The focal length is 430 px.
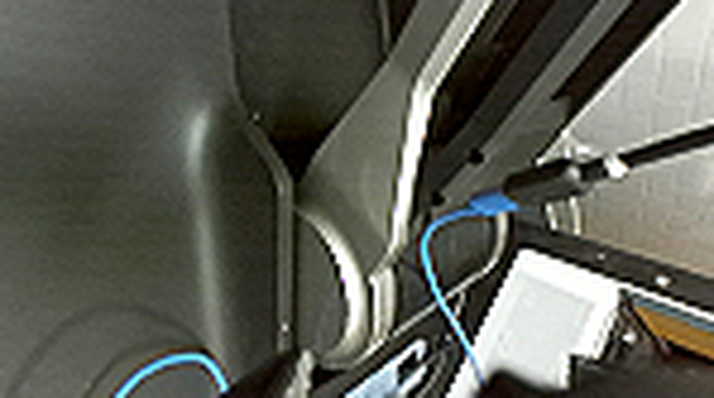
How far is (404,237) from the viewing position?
9.45 inches

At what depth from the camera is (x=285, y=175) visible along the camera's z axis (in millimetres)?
249

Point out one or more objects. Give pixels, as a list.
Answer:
- blue cable (428, 261)

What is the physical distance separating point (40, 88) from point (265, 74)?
0.479ft

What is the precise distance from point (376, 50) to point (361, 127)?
18.4 cm

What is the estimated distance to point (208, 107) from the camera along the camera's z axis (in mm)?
251

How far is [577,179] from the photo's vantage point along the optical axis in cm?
16.0

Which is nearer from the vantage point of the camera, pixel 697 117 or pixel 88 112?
pixel 88 112

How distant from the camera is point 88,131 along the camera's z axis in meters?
0.21

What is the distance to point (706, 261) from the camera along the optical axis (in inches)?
61.78

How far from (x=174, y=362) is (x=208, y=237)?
79 millimetres

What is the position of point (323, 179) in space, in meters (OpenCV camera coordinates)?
(-0.020, -0.011, 0.254)

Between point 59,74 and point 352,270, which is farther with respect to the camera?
point 352,270

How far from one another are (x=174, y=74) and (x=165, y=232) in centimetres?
8.9

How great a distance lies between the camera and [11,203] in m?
0.19

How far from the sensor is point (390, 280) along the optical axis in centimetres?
25.1

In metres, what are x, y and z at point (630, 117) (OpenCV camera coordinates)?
(0.785, -0.234, 1.239)

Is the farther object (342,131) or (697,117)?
(697,117)
